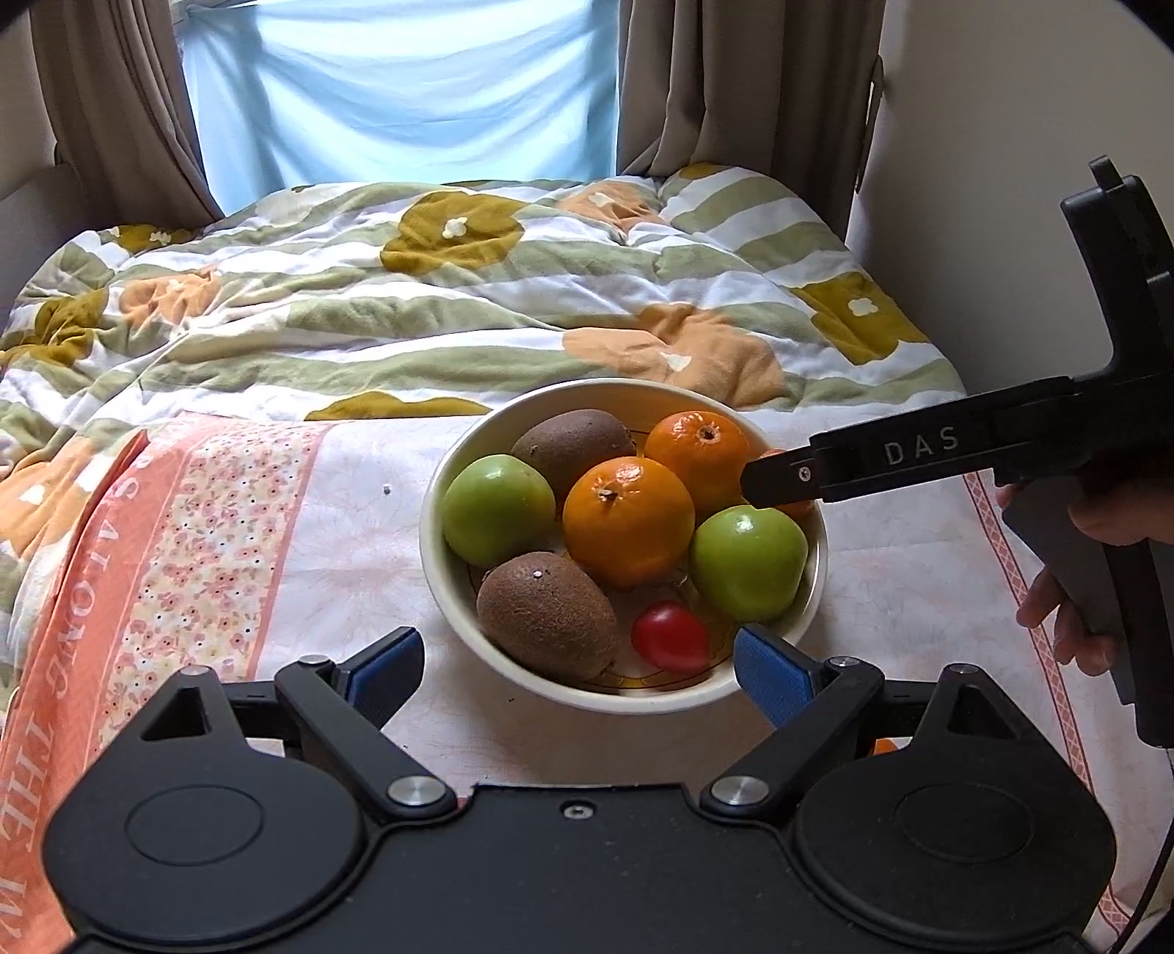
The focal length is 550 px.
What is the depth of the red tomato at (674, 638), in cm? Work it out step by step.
Real span ≈ 2.8 cm
Edge pixels: (650, 663), (696, 617)
Span in pixels = √((696 − 650)² + (663 − 617)²) = 65 px
Depth = focal length × real span ÷ span in pixels = 550 × 2.8 ÷ 65 = 23.7 cm
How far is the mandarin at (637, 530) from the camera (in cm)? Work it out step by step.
Real span ≈ 5.6 cm
Edge pixels: (583, 476), (673, 566)
Span in pixels = √((673 − 583)² + (566 − 476)²) = 127 px
Depth = focal length × real span ÷ span in pixels = 550 × 5.6 ÷ 127 = 24.3 cm
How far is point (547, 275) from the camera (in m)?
0.739
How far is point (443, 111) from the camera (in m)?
1.083
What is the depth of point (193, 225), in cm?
105.9
